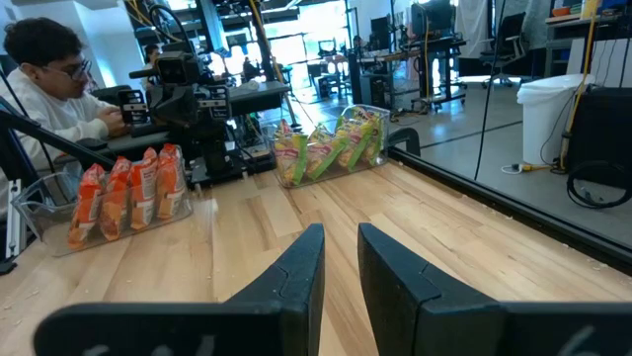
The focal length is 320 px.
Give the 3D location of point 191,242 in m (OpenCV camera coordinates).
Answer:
(-0.193, 0.098, 0.503)

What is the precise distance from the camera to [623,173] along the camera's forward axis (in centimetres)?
193.8

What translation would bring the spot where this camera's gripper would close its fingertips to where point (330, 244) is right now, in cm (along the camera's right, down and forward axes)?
(1.3, 6.9, 32.6)

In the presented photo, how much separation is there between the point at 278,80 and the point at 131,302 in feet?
3.684

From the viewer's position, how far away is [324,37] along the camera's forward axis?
15.626 feet

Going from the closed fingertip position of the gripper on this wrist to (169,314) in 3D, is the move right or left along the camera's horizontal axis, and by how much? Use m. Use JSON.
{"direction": "left", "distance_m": 0.026}

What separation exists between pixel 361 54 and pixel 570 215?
333.2 cm

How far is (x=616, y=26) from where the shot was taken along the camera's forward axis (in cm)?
258.5

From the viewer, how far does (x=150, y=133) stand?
1.147 metres

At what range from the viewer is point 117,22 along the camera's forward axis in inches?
168.96

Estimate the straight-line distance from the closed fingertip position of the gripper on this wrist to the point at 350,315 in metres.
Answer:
0.237

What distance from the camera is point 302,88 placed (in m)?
4.830

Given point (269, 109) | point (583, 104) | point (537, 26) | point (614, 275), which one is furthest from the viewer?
point (537, 26)

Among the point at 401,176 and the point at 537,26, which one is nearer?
the point at 401,176

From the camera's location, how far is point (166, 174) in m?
0.572

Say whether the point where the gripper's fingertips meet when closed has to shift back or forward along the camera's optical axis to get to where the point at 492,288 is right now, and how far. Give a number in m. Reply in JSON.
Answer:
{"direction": "forward", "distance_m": 0.208}

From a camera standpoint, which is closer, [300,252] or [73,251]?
[300,252]

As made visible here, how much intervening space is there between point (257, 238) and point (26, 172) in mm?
512

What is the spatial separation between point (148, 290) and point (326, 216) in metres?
0.268

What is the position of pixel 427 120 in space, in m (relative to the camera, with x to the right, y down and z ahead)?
(1.598, -0.847, 4.458)

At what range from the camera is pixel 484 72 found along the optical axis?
179.11 inches

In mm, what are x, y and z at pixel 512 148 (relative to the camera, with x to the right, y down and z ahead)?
(1892, -302, 3009)

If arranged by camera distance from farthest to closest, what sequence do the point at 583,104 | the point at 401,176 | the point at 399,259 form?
the point at 583,104 → the point at 401,176 → the point at 399,259

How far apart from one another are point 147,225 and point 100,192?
94 millimetres

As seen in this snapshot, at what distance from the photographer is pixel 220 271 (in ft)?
1.377

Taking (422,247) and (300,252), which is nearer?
(300,252)

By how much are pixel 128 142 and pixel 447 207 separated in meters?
1.021
